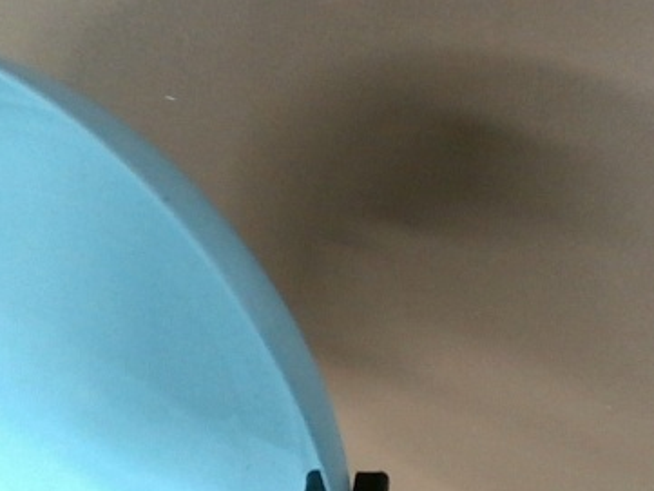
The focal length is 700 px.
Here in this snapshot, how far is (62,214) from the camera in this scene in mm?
179

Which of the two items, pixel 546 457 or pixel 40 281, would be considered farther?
pixel 546 457

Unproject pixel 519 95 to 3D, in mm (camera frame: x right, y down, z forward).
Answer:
(63, -49, 226)

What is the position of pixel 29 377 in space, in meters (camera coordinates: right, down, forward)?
(-0.089, 0.040, 0.219)

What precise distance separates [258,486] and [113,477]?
5.9 centimetres

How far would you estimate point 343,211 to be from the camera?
0.28 metres

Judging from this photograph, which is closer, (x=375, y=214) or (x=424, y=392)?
(x=375, y=214)

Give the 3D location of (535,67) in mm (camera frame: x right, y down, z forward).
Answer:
(67, -57, 219)

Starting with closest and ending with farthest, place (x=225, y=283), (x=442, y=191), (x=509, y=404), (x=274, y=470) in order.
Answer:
(x=225, y=283), (x=274, y=470), (x=442, y=191), (x=509, y=404)

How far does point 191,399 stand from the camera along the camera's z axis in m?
0.19

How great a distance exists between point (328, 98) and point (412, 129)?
0.110 feet

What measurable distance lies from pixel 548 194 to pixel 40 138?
159 millimetres

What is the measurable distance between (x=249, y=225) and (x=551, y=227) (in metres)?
0.13

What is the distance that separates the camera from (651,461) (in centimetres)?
27.3

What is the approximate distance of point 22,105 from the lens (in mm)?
162

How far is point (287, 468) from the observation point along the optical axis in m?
0.17

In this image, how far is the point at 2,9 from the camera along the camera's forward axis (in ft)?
1.03

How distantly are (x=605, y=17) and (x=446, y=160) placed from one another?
73 mm

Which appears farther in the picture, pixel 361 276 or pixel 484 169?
pixel 361 276

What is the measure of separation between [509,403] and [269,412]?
153mm

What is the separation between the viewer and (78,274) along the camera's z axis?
0.622ft

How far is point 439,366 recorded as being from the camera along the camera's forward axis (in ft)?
0.98

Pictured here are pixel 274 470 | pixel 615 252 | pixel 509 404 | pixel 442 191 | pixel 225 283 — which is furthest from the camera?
pixel 509 404
